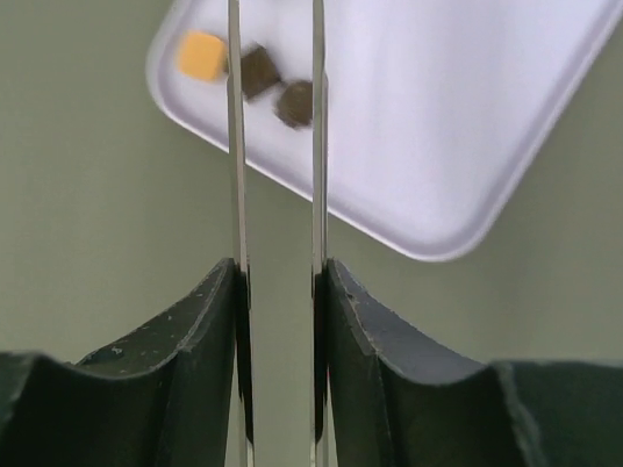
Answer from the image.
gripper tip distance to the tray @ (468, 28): 19.9cm
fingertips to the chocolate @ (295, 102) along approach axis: 13.7cm
